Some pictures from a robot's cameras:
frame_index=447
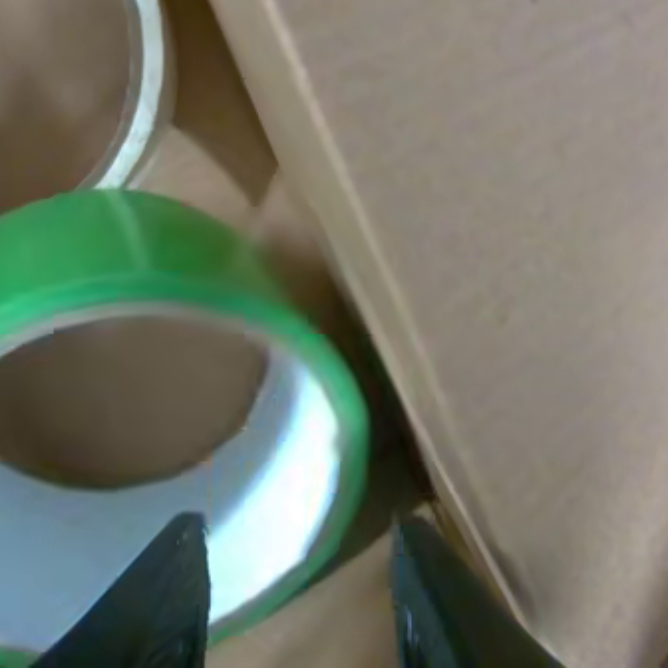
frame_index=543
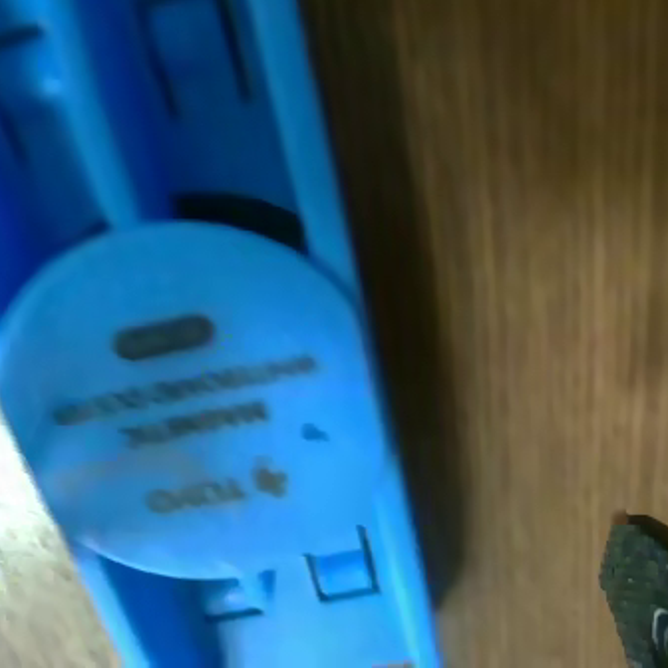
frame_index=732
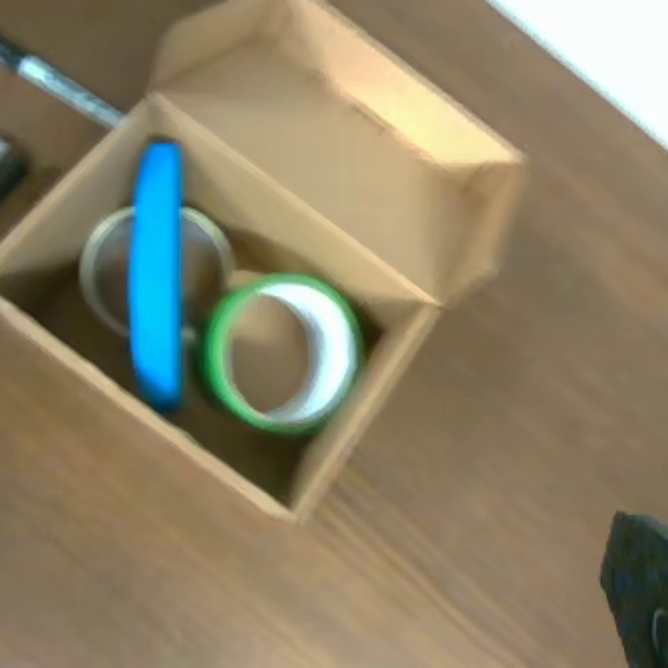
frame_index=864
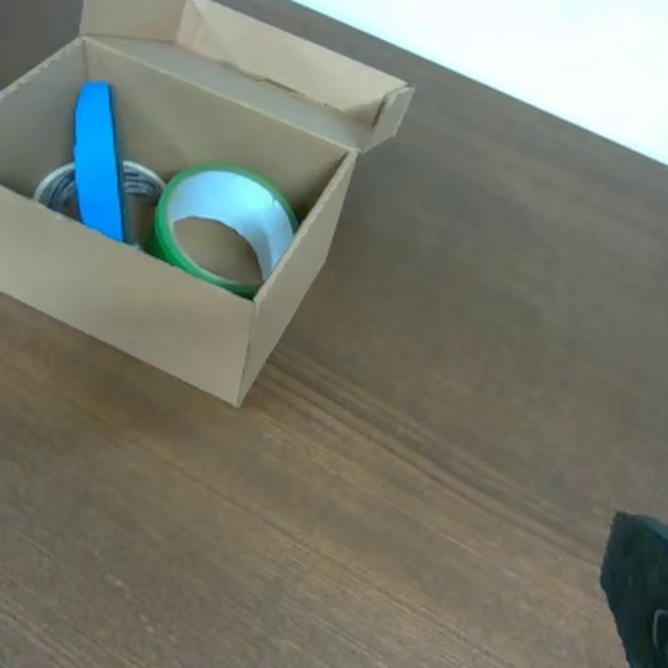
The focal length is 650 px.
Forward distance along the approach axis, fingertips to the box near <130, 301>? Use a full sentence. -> The approach-axis offset between the TCP and the box near <130, 301> is 23.9 cm.
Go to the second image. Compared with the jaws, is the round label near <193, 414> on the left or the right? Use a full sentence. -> To reach the round label near <193, 414>, the hand has to go left.
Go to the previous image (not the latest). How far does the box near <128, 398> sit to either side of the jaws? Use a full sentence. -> The side-to-side move that centers the gripper on the box near <128, 398> is 8.3 cm to the left.
